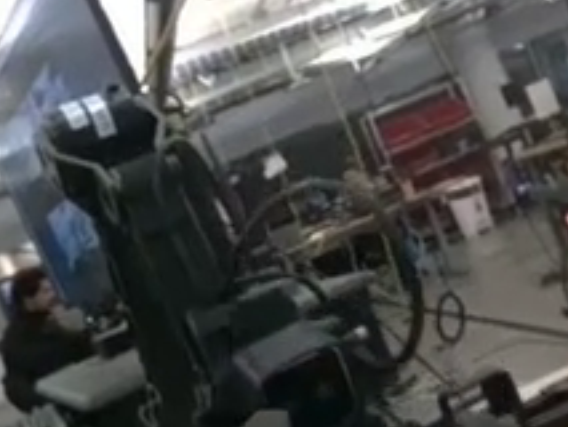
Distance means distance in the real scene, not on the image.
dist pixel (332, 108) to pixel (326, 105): 0.03 meters
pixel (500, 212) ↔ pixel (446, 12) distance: 1.14 meters
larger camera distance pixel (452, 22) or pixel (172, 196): pixel (452, 22)
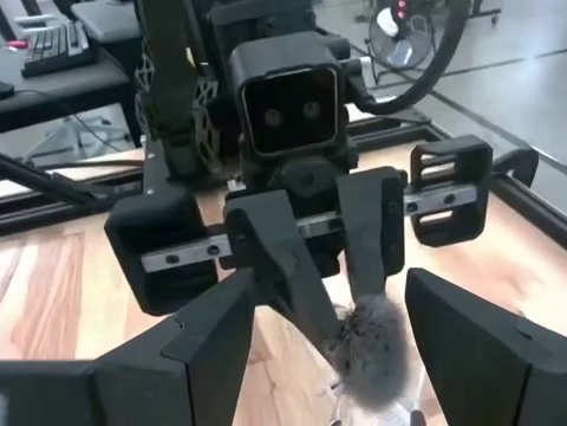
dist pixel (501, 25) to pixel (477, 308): 4.70 meters
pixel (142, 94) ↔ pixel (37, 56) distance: 0.58 meters
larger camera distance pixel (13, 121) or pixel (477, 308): pixel (13, 121)
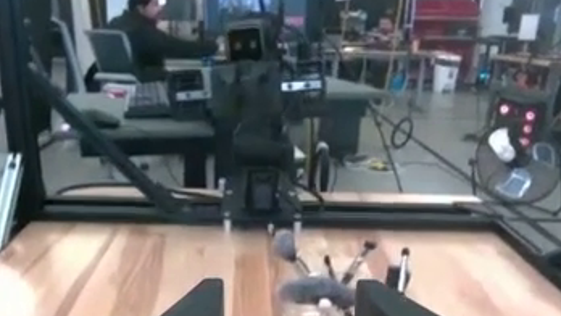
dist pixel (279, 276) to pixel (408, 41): 4.09 meters
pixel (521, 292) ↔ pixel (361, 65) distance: 3.88 meters
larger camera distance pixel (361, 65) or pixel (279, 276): pixel (361, 65)
